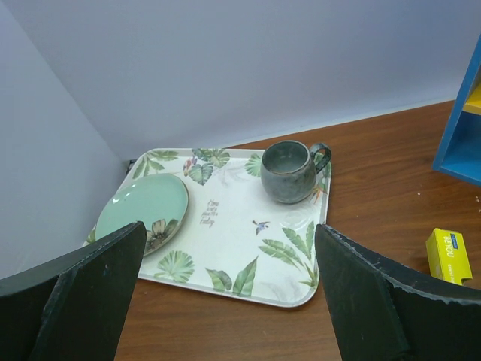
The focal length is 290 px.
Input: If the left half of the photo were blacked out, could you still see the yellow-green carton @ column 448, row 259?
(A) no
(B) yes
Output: (B) yes
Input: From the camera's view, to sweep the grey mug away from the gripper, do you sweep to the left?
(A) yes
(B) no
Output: (B) no
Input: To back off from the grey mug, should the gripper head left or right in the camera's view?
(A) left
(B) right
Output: (A) left
